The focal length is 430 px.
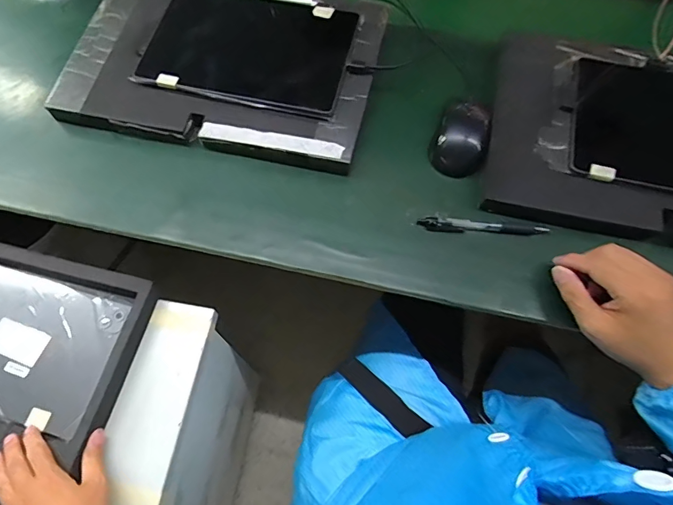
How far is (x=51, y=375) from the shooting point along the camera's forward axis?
0.506 metres

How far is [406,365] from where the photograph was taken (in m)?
0.582

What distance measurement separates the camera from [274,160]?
50.9 cm

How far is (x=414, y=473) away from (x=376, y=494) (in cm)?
3.7

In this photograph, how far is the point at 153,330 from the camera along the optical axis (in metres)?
0.554

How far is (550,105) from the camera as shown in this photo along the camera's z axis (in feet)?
1.708

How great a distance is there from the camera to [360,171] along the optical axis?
50.8 centimetres

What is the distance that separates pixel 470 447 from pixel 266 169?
0.364 metres

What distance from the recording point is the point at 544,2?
74.7 cm

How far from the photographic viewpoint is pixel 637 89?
1.762ft

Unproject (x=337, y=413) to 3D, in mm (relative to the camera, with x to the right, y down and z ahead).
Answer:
(-1, 207, 550)

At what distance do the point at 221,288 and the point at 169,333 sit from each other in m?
0.506

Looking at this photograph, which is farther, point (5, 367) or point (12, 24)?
point (12, 24)

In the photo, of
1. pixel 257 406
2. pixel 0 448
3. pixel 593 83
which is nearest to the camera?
pixel 0 448

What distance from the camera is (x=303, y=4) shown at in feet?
1.840

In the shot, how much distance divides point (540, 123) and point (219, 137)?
37.9 centimetres

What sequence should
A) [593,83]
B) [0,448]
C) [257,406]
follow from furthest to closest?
[257,406] → [593,83] → [0,448]

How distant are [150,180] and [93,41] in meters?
0.217

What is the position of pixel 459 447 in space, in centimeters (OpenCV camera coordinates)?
(11.8, 18.8, 41.9)

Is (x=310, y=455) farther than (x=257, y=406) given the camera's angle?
No

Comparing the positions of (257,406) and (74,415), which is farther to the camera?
(257,406)

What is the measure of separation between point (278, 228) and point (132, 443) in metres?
0.314

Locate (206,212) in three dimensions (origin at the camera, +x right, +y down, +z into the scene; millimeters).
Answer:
(-149, -46, 479)
